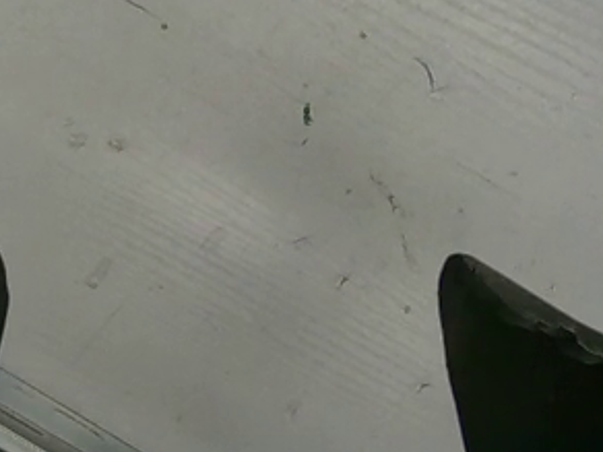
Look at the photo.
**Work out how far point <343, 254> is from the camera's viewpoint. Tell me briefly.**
Somewhere near 12.0 in.

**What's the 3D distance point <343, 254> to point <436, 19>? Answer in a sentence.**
It comes to 3.6 in.

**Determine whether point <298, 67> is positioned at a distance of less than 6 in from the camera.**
No

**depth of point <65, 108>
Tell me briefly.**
11.9 in or so.

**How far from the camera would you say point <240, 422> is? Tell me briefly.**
Looks like 12.7 in.

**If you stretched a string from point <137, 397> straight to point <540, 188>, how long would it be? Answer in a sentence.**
It's about 6.9 in.

